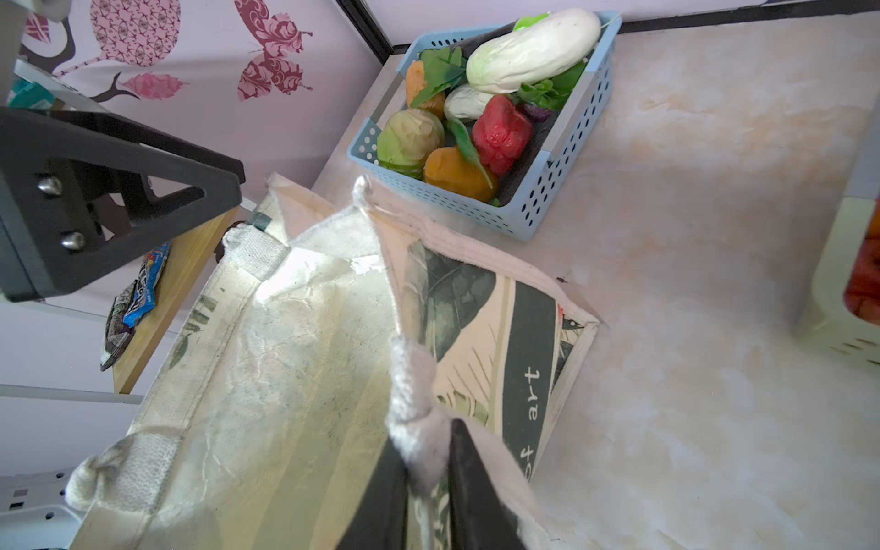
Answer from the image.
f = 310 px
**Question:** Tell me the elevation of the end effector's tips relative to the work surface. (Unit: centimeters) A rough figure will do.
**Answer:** 22

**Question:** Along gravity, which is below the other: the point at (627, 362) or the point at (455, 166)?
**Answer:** point at (627, 362)

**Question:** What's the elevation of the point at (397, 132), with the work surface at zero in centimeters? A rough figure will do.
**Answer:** 9

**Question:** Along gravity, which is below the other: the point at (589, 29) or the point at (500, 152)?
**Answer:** point at (500, 152)

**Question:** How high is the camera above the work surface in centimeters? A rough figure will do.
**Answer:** 31

